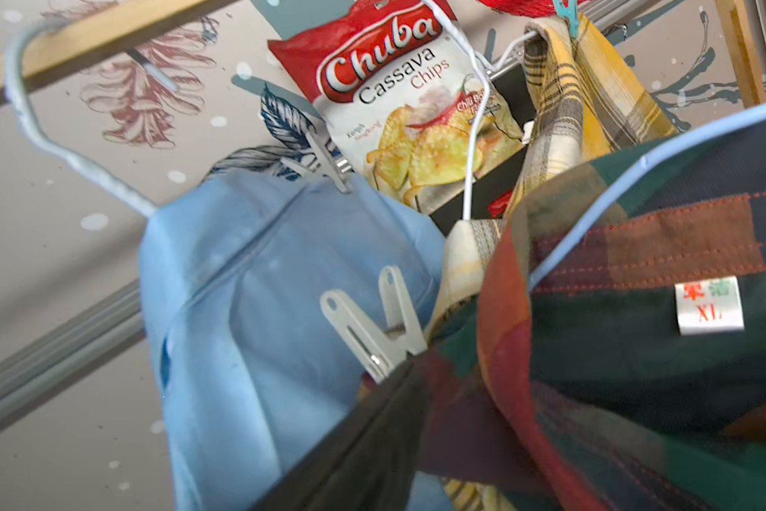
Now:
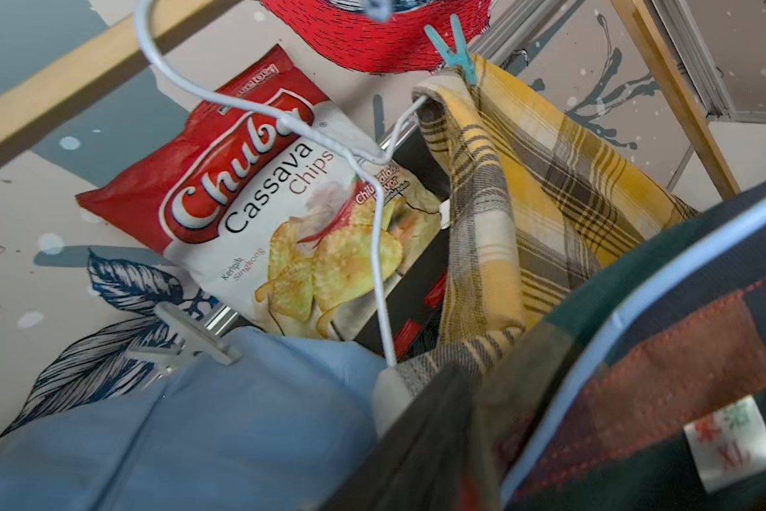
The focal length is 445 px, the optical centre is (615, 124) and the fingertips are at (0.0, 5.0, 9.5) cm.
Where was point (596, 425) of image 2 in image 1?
[608, 259]
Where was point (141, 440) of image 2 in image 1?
[290, 209]
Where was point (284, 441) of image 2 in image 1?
[369, 258]
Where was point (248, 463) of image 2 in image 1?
[346, 259]
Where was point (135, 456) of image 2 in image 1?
[285, 217]
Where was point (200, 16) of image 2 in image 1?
out of view
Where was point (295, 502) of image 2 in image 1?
[371, 302]
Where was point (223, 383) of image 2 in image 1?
[339, 202]
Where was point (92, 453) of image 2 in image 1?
[264, 200]
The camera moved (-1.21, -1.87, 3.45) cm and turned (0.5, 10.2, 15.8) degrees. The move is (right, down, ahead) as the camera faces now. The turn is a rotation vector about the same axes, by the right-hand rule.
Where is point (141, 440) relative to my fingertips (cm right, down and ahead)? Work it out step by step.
Same point in image 1: (290, 209)
Lens distortion: small, but non-square pixels can throw off triangulation
Depth by eye ≈ 17.7 cm
Right of the camera ≈ -18.9 cm
Down from the camera ≈ 11.8 cm
Offset = (right, down, depth) - fingertips = (-18.9, 11.8, 17.7) - (0.0, 5.0, 9.5) = (-18.9, 6.8, 8.2) cm
Would closing now pinch that exact spot? no
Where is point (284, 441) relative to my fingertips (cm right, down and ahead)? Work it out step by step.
Same point in image 1: (369, 258)
Lens distortion: small, but non-square pixels can throw off triangulation
Depth by eye ≈ 23.2 cm
Right of the camera ≈ -17.3 cm
Down from the camera ≈ 15.5 cm
Offset = (right, down, depth) - fingertips = (-17.3, 15.5, 23.2) - (0.0, 5.0, 9.5) = (-17.3, 10.5, 13.7) cm
Would closing now pinch that exact spot? no
